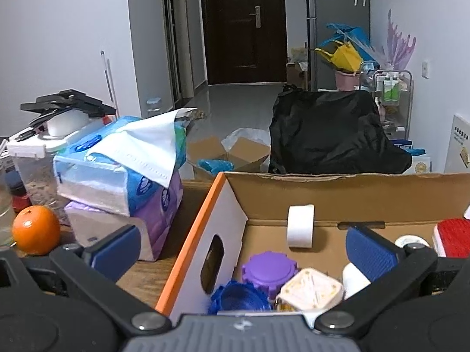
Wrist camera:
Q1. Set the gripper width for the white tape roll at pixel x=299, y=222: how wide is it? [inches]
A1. 1.0

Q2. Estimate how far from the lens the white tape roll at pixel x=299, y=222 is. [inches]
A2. 12.3

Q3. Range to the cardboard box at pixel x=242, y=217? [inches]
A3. 14.2

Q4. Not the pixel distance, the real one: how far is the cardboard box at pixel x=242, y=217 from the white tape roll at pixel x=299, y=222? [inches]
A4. 3.0

